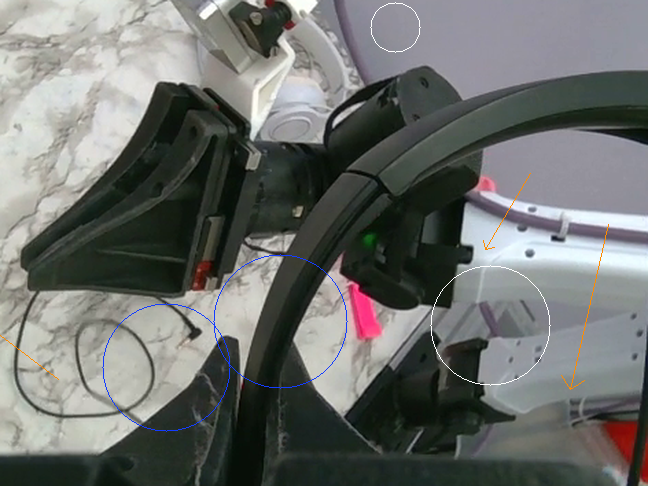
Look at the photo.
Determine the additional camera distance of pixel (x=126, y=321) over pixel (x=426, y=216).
Pixel (x=126, y=321) sits 157mm further back.
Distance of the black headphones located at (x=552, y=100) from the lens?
Estimated at 100mm.
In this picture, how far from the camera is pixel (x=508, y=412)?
571mm from the camera.
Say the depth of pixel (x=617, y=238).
382mm or so.
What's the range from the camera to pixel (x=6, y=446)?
430mm from the camera.
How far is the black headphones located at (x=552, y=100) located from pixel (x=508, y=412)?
525mm or so.
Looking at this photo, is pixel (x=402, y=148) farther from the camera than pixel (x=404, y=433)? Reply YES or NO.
NO.
